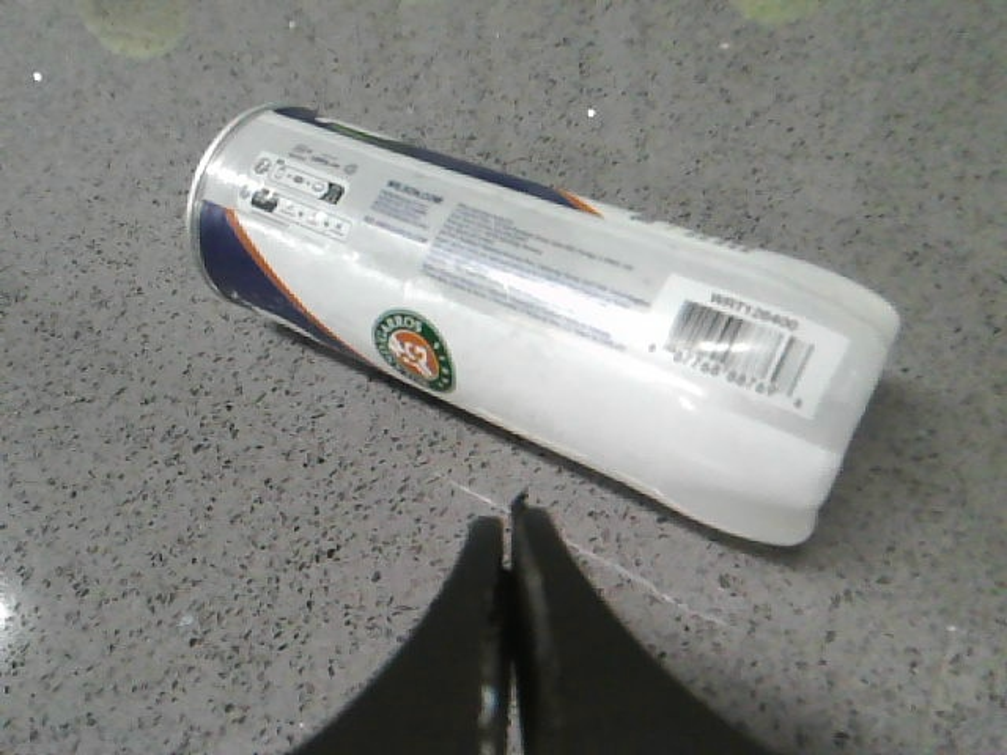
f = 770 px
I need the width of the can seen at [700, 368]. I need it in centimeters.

6.9 centimeters.

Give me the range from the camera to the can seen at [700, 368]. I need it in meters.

0.187 meters.

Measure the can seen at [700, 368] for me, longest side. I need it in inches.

7.9 inches.

